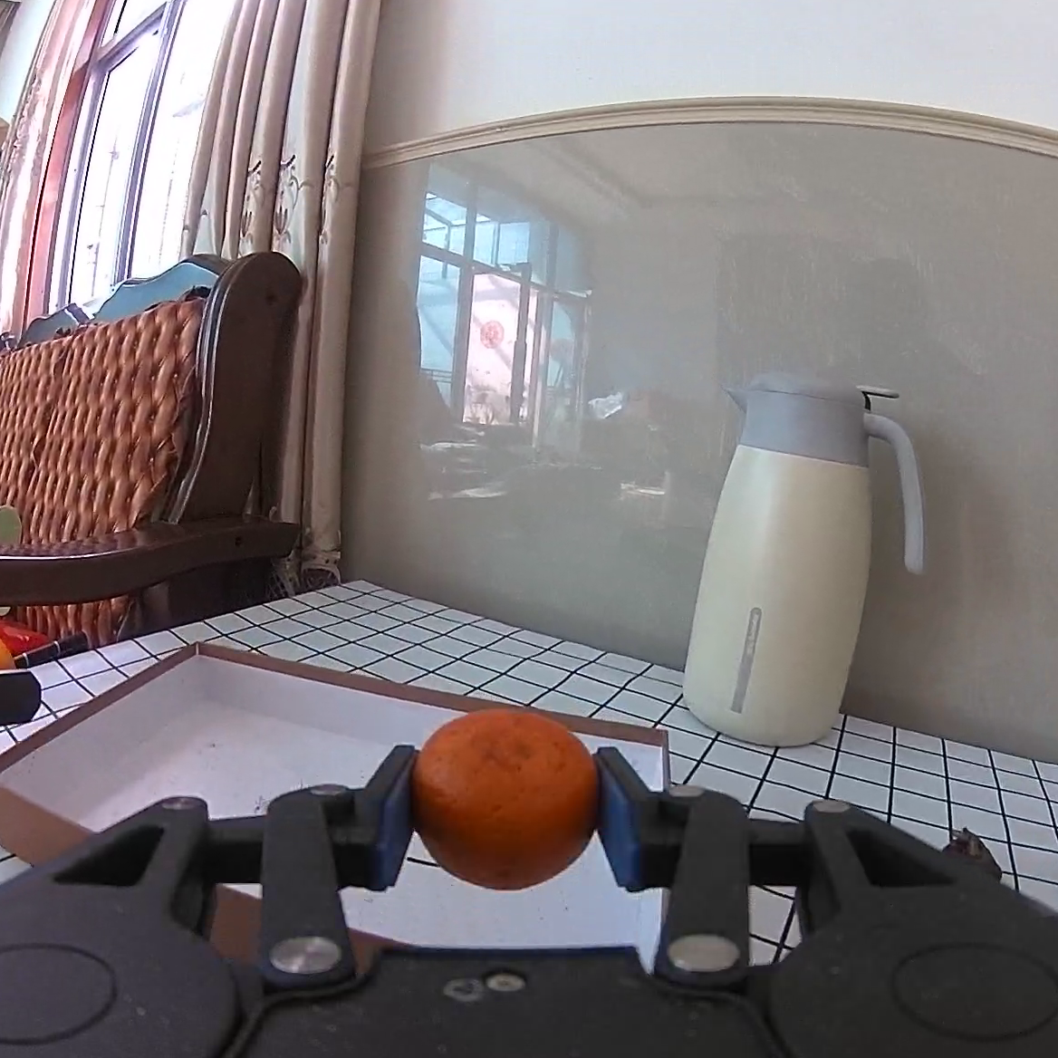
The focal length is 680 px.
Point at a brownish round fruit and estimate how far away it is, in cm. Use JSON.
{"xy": [505, 786], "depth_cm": 11.6}
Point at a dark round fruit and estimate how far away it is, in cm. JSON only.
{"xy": [964, 840], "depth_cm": 30.9}
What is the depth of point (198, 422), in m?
0.721
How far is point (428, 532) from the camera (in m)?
0.797
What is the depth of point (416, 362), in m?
0.765
